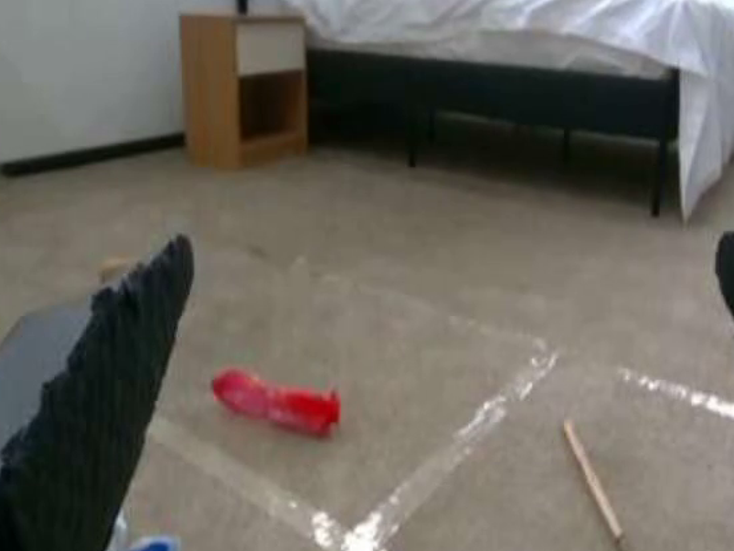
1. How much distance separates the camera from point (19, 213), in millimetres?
The camera is 2023 mm from point (19, 213).
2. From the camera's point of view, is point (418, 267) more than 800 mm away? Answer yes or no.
yes
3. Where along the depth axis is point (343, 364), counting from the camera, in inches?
Somewhere near 46.6 in.
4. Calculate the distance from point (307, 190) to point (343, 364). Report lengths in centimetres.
I'd say 112.2 cm.
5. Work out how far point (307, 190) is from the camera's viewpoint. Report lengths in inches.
88.2 in.
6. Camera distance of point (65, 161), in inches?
Its depth is about 98.4 in.
